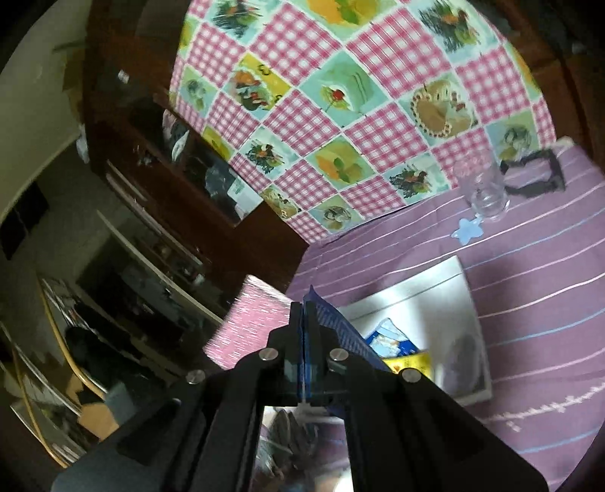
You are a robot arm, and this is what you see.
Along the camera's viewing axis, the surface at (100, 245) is 224 cm out.
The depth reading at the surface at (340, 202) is 58 cm.
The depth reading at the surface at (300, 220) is 69 cm.
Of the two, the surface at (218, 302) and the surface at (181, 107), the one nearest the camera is the surface at (181, 107).
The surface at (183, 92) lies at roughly 44 cm from the camera.
